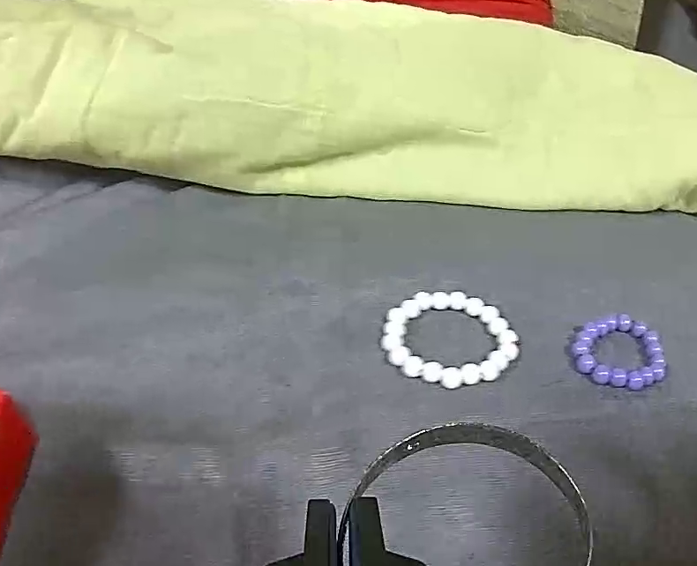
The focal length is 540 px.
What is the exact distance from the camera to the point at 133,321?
27.2cm

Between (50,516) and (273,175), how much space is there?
263 mm

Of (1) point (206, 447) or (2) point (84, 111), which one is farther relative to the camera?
(2) point (84, 111)

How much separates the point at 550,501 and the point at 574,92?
1.148 ft

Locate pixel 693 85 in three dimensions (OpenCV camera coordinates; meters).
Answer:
(0.316, -0.198, 0.407)

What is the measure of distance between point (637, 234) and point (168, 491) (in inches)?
13.80

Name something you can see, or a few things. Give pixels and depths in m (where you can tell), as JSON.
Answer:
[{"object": "thin silver bangle", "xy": [497, 476]}, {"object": "grey blanket", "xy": [175, 317], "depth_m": 0.274}]

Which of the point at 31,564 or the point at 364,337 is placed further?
the point at 364,337

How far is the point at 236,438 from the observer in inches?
8.56

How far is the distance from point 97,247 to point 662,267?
0.38 meters

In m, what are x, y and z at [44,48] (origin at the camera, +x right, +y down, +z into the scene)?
(-0.211, -0.178, 0.318)

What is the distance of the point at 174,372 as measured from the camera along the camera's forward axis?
0.805 feet

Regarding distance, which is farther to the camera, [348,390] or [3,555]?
[348,390]

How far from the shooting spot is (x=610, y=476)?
0.658 feet

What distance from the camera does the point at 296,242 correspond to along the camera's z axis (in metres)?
0.33

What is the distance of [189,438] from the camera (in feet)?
0.71

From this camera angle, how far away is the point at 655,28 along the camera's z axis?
2.777 ft

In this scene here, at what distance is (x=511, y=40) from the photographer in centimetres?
42.4
